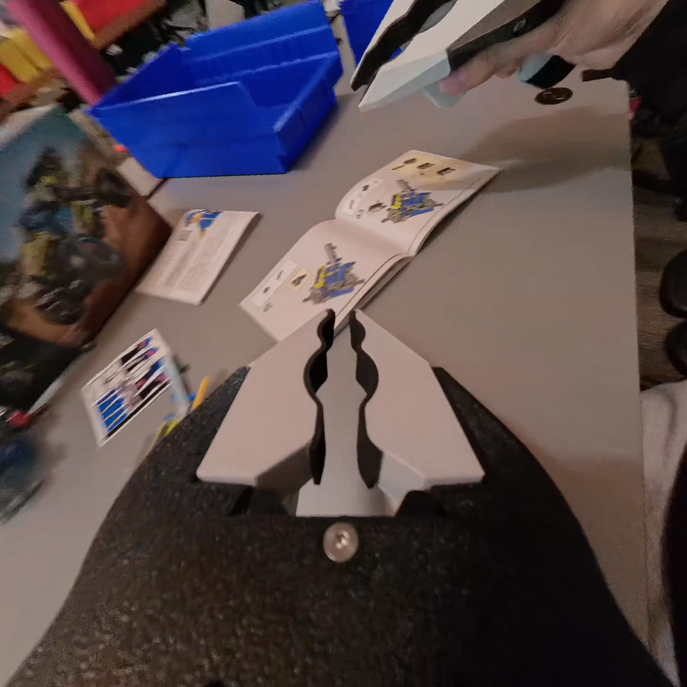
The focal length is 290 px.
1. Tell me the distance between the camera and the grey table at 520,334. I need it in inches. Leave out the unit.
7.7
2. The open instruction booklet at 371,238 or the closed booklet at 200,256: which one is nearer the camera?
open instruction booklet
3. From where this photo was taken, how far away is the lego box at 74,241 in inches? Leave out the unit.
11.1
4. Estimate depth: the surface at 320,496. I need it in inches. Leave out the unit.
7.0
5. What is the true 3D distance from the open instruction booklet at 371,238 to the blue bin at 223,111 in inches? Leave out the unit.
9.2
6. Please report the distance between the lens and the blue bin at 223,111. I need it in inches. Leave out the unit.
12.7
7. The sticker sheet at 128,384 is how far from the camera in inches? Leave out the unit.
10.5
